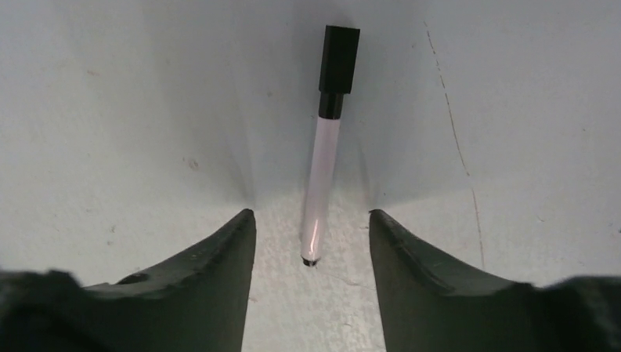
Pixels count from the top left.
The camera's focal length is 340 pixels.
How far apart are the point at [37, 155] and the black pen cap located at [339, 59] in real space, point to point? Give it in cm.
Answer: Roughly 14.0cm.
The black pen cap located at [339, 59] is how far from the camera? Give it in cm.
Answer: Roughly 12.1cm.
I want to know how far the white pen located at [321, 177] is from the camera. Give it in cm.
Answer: Roughly 14.9cm.
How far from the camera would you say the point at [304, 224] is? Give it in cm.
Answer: Roughly 15.9cm.
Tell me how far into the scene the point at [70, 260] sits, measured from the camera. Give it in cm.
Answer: Roughly 17.2cm.
